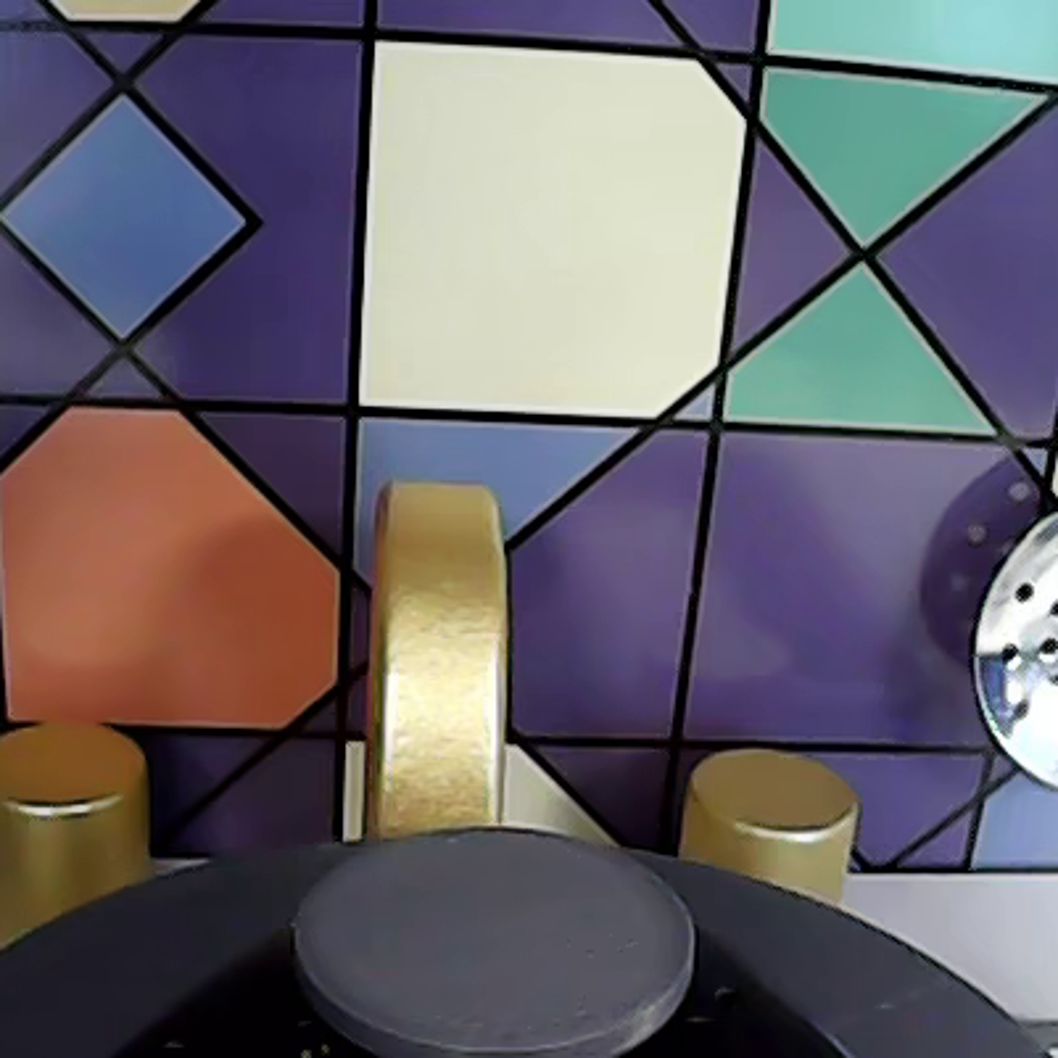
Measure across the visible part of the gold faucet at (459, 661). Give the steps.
Physical span ≈ 1.6 cm
Edges: (371, 659), (508, 663)
Apparent span = √((508 - 371)² + (663 - 659)²) = 137 px
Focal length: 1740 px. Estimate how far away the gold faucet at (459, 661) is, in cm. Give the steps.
Depth = focal length · physical span / apparent span = 1740 · 1.6 / 137 = 20.3 cm
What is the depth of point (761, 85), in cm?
25.5
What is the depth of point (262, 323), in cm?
26.7
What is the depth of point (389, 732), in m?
0.203
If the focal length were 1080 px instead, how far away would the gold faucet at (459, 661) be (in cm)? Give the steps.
Depth = focal length · physical span / apparent span = 1080 · 1.6 / 137 = 12.6 cm
